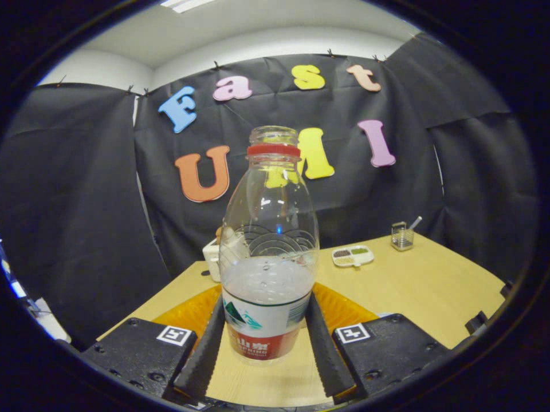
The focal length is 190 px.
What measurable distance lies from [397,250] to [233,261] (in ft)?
2.53

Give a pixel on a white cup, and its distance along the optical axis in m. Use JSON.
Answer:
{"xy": [211, 257], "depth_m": 0.619}

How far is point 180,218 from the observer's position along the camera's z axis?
0.91m

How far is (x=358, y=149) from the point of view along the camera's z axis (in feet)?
2.86

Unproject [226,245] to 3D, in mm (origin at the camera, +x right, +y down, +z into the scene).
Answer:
(-27, 25, 99)

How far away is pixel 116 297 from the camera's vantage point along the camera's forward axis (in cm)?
55.8

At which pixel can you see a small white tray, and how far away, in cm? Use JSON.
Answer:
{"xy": [353, 256], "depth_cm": 66.0}

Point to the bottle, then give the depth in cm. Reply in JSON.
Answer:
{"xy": [268, 252], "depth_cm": 9.1}

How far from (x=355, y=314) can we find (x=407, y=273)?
1.880ft

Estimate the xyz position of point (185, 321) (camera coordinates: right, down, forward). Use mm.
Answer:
(-49, 74, 77)

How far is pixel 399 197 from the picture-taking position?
0.88 meters

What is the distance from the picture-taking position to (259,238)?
0.09 metres

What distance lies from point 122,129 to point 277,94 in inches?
38.43

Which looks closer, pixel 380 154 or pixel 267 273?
pixel 267 273

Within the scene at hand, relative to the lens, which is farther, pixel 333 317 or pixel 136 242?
pixel 136 242

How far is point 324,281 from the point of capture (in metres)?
0.54

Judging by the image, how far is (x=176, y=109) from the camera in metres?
0.91

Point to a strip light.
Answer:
(185, 4)

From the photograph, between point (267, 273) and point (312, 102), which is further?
point (312, 102)

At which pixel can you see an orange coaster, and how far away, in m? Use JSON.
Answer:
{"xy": [344, 309], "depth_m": 0.092}

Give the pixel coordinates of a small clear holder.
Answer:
[401, 236]

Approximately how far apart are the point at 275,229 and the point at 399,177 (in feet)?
3.48

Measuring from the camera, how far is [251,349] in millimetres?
93
